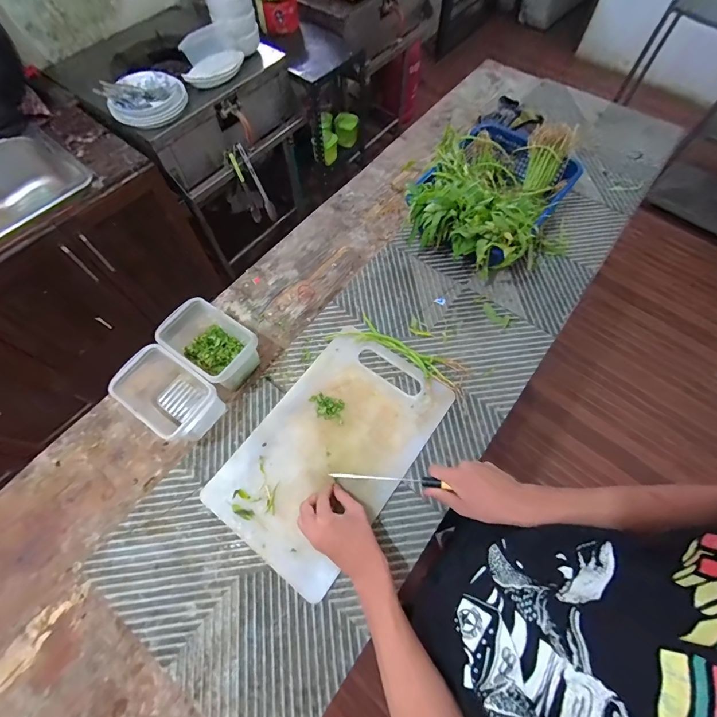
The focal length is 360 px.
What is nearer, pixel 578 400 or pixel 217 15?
pixel 217 15

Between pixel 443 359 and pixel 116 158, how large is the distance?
45.05 inches

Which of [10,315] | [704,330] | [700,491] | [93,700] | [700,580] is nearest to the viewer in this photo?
[700,580]

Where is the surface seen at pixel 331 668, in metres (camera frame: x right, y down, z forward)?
(-0.036, 0.424, 0.495)

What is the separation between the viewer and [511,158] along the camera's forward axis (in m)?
0.82

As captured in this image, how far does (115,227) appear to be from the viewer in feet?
3.54

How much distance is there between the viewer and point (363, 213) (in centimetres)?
84.7

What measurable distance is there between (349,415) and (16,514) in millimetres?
562

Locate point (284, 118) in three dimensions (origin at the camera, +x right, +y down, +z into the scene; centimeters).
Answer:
(-28.4, -92.4, 139.3)

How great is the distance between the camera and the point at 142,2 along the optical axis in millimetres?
1291

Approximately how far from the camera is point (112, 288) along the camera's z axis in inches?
47.31

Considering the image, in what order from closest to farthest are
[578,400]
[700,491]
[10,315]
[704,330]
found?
[700,491] → [10,315] → [578,400] → [704,330]

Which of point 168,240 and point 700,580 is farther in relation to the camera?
point 168,240

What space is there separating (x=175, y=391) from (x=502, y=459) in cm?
126.5

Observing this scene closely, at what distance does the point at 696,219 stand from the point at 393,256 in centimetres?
230.3

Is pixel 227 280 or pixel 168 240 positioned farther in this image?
pixel 227 280

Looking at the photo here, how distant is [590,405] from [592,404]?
0.01 metres

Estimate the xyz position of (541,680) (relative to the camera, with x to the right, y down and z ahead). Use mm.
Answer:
(159, 280, 314)

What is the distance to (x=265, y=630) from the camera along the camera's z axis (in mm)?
514

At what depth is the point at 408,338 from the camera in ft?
2.29

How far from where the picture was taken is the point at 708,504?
390mm

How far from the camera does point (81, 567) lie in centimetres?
55.2

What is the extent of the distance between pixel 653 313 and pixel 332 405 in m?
2.04
